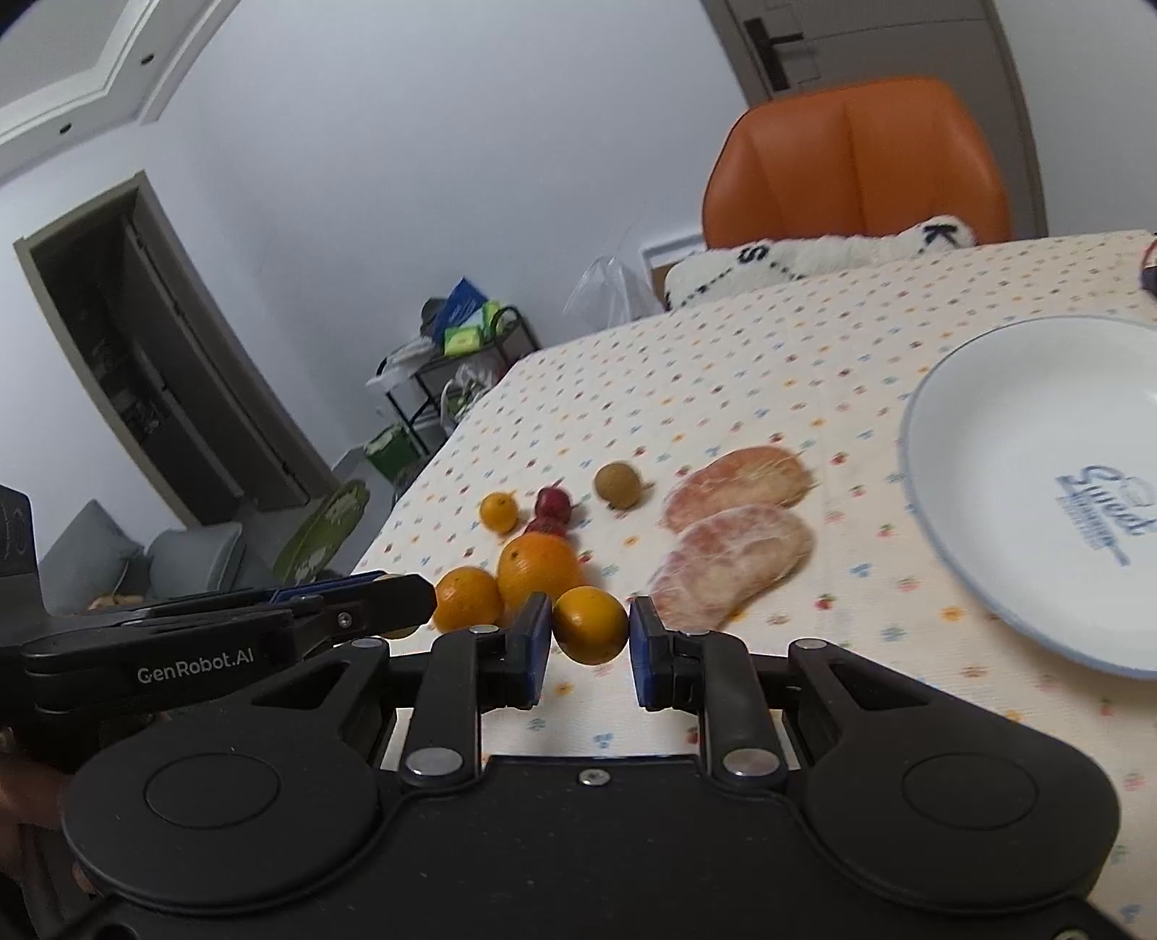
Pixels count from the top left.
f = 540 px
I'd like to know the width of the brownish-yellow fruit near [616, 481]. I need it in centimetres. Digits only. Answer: 2.4
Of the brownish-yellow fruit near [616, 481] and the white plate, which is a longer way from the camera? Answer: brownish-yellow fruit
